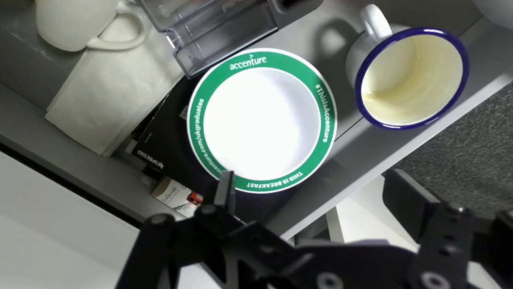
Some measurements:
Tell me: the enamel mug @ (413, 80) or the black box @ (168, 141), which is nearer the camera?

The enamel mug

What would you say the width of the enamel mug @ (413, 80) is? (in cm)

11.1cm

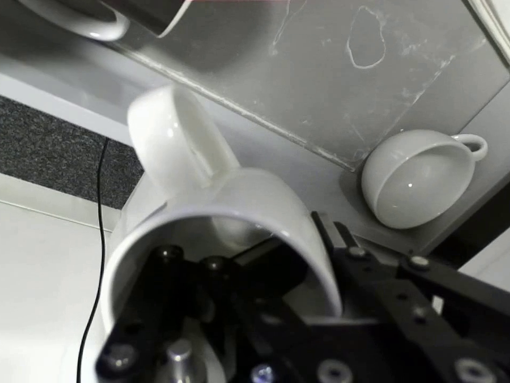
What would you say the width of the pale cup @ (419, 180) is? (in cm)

9.6cm

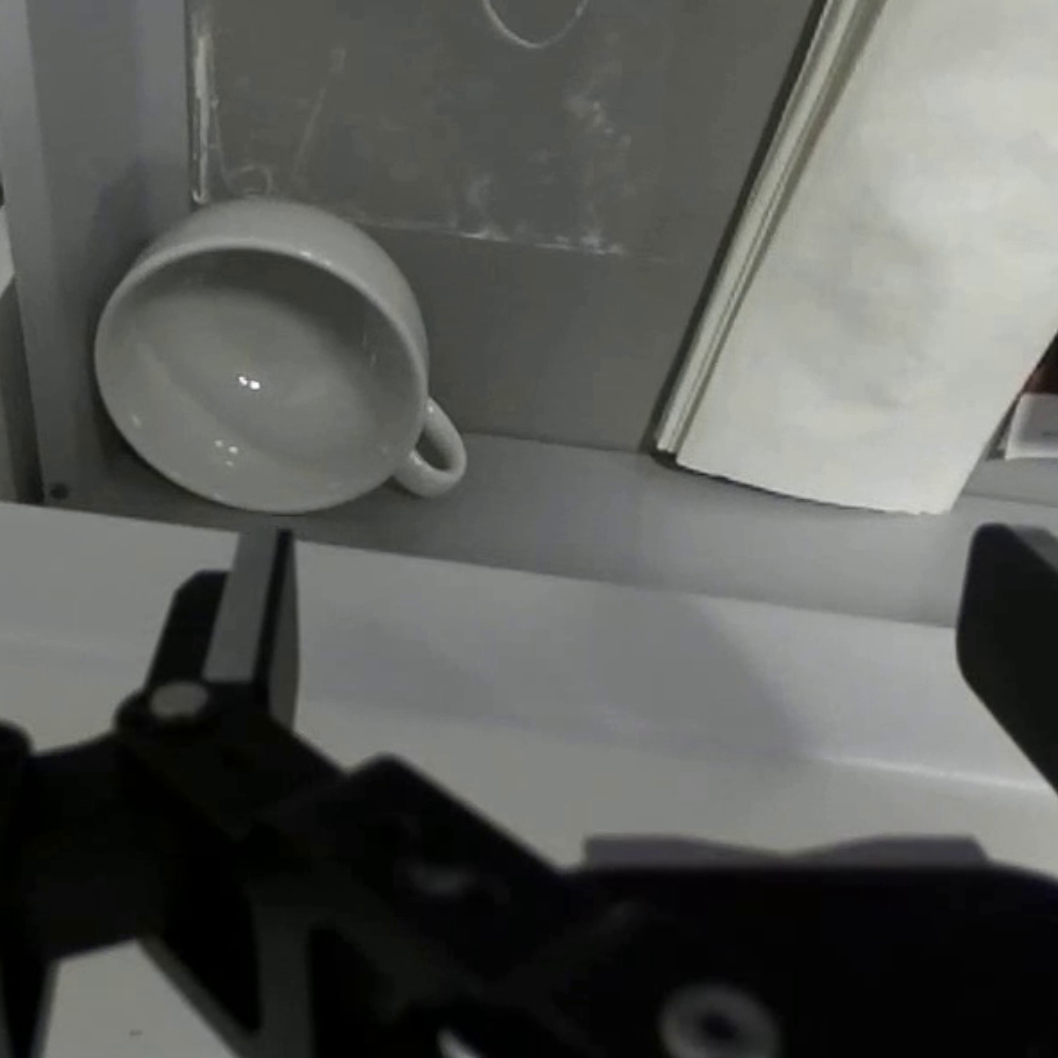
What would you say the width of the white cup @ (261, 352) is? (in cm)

9.9cm

